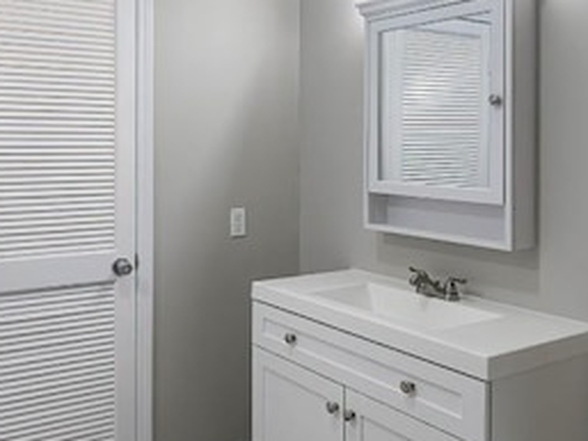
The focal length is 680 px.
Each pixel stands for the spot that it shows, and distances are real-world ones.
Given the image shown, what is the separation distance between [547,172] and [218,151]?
4.16ft

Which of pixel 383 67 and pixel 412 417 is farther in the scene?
pixel 383 67

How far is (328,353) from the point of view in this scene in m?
2.27

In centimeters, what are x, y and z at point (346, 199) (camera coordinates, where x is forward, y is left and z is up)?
(292, -20, 10)

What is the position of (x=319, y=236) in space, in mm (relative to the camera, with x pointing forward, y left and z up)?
(3062, -92, -60)

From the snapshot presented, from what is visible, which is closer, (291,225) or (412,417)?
(412,417)

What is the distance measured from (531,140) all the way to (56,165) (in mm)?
1618

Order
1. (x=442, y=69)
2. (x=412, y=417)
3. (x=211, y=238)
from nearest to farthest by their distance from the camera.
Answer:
(x=412, y=417), (x=442, y=69), (x=211, y=238)

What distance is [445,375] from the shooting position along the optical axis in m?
1.92

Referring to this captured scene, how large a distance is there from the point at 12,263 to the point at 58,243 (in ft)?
0.61

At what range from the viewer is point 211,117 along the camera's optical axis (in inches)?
111

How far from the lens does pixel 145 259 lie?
2665 mm

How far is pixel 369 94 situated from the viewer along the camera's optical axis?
8.68 feet

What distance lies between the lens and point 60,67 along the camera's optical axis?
2368 millimetres

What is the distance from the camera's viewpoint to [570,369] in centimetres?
205

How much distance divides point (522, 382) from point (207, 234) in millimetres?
1382

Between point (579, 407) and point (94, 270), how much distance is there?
5.35 ft

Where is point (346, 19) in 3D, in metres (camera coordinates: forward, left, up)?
(2.84, -0.21, 0.85)

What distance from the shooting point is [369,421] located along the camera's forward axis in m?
2.15

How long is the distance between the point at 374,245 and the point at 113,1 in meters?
1.42

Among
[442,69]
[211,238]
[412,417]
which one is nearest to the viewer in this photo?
[412,417]

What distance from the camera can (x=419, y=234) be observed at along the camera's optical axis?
8.29 ft
